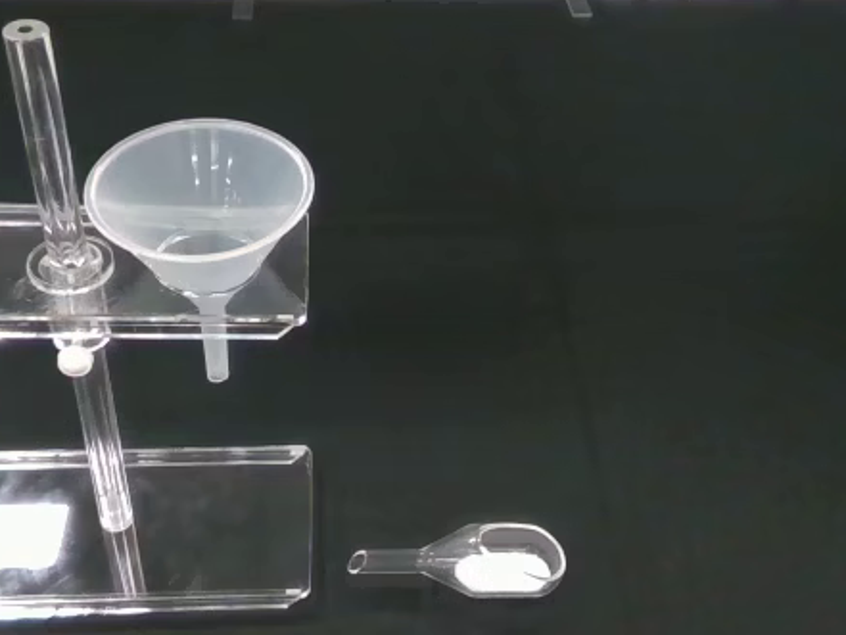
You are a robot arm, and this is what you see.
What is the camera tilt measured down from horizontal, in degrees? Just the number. 43
